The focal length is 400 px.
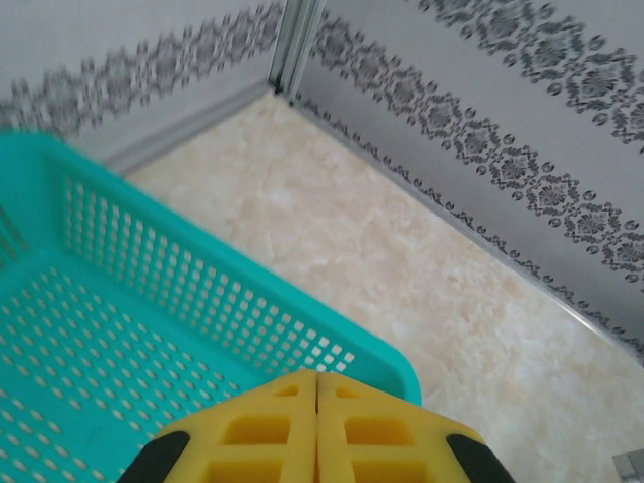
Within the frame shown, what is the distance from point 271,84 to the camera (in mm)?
615

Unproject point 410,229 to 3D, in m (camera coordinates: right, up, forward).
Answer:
(0.111, 0.015, 0.505)

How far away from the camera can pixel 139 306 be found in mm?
336

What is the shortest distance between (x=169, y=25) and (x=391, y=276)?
0.347 meters

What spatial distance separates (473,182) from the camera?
0.568 meters

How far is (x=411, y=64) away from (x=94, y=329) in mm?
472

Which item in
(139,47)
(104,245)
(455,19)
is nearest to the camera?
(104,245)

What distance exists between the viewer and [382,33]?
518mm

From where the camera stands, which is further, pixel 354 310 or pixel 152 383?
pixel 354 310

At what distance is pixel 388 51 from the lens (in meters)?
0.528

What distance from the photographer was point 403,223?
507mm

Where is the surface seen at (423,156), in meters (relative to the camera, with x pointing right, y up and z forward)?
(0.148, 0.124, 0.587)

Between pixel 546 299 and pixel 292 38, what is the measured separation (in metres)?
0.493

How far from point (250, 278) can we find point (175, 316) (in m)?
0.099

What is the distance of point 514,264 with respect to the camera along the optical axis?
0.561m

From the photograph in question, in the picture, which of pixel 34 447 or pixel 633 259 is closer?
pixel 34 447

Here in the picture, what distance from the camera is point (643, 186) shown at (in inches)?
17.99

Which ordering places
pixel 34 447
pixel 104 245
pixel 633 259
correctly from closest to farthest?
pixel 34 447
pixel 104 245
pixel 633 259

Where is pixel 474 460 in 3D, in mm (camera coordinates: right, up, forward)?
(22, -32, 57)

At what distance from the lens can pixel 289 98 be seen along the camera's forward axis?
0.616 meters

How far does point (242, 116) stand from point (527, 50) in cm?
34.4

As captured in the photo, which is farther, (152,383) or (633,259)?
(633,259)

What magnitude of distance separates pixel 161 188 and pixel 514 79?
0.417 metres
